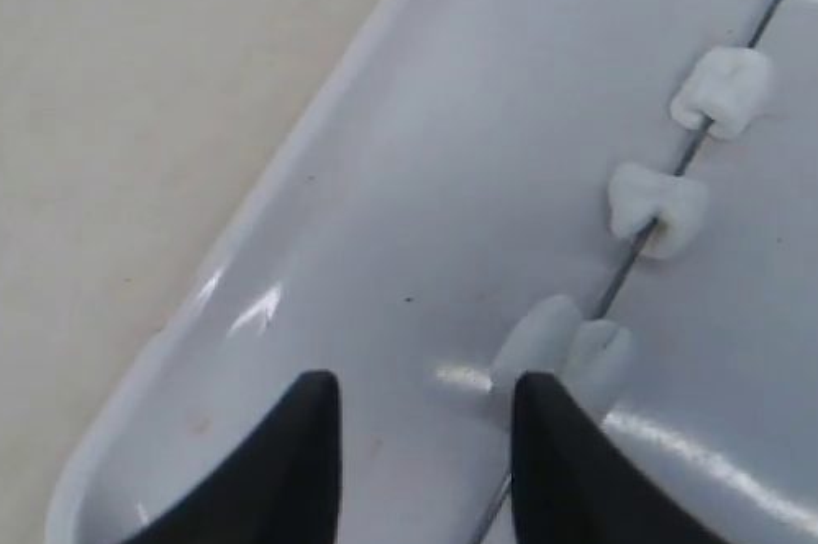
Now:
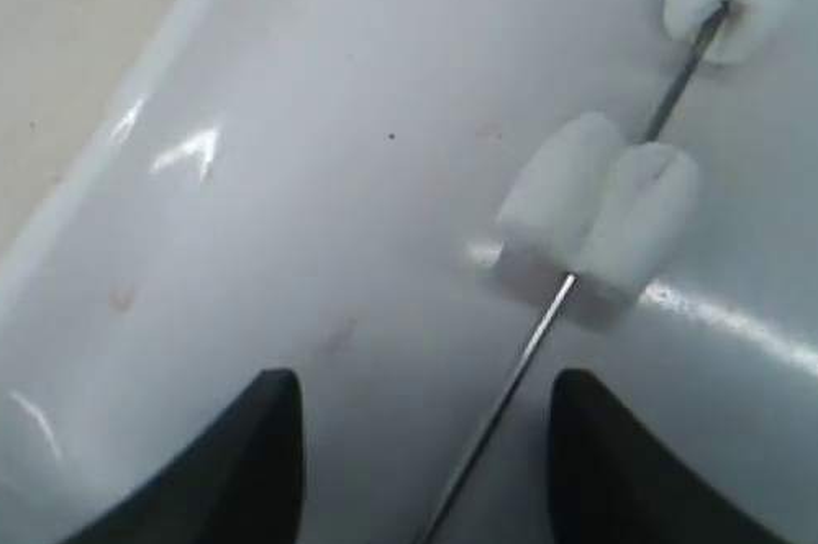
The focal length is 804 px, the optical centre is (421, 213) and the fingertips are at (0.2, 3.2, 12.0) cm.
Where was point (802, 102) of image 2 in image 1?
[709, 294]
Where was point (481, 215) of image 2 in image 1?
[477, 368]
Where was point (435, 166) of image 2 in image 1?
[443, 329]
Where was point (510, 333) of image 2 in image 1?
[498, 454]
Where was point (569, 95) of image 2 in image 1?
[542, 274]
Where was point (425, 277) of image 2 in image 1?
[436, 414]
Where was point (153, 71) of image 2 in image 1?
[232, 244]
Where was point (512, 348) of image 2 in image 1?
[500, 468]
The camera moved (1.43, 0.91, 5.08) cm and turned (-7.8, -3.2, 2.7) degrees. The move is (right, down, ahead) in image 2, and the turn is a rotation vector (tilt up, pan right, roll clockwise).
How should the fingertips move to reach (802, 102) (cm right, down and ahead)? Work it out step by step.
In image 1: (709, 294)
Lens distortion: small
Without the rotation = (709, 294) rotated by (7.8, 3.2, -2.7) degrees = (761, 170)
Disparity in y = 170 - 102 = 68 px
Pixels from centre = 170 - 213 = -43 px
Depth = (focal length · move down - pixels from centre · move ahead) / disparity = (804 · 0.91 - (-43) · 5.08) / 68 = (731.64 - (-218.44)) / 68 = 950.08 / 68 = 14.0 cm
Right of the camera = (x - centre x) · depth / focal length = (802 - 421) · 14.0 / 804 = 6.6 cm
Down from the camera = (y - centre y) · depth / focal length = (102 - 213) · 14.0 / 804 = -1.9 cm
From the fingertips = (right, down, depth) - fingertips = (6.6, -1.9, 14.0) - (0.2, 3.2, 12.0) = (6.4, -5.1, 2.0) cm
Would closing now pinch that exact spot? no
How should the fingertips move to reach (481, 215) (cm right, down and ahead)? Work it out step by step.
In image 1: (477, 368)
Lens distortion: small
Without the rotation = (477, 368) rotated by (7.8, 3.2, -2.7) degrees = (526, 253)
Disparity in x = 526 - 481 = 45 px
Pixels from centre = 526 - 421 = 105 px
Depth = (focal length · move right - pixels from centre · move ahead) / disparity = (804 · 1.43 - 105 · 5.08) / 45 = (1149.72 - 533.4) / 45 = 616.32 / 45 = 13.7 cm
Right of the camera = (x - centre x) · depth / focal length = (481 - 421) · 13.7 / 804 = 1.0 cm
Down from the camera = (y - centre y) · depth / focal length = (215 - 213) · 13.7 / 804 = 0.0 cm
From the fingertips = (right, down, depth) - fingertips = (1.0, 0.0, 13.7) - (0.2, 3.2, 12.0) = (0.8, -3.2, 1.7) cm
Would closing now pinch that exact spot? no
